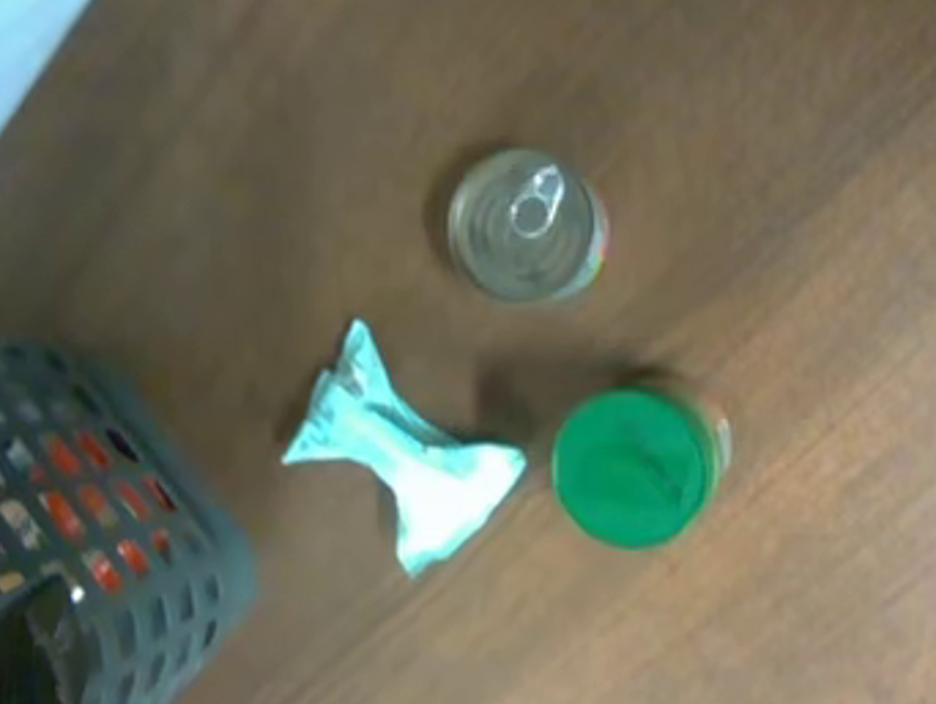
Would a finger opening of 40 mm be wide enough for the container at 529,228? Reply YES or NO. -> NO
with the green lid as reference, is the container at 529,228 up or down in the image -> up
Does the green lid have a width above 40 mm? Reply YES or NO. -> YES
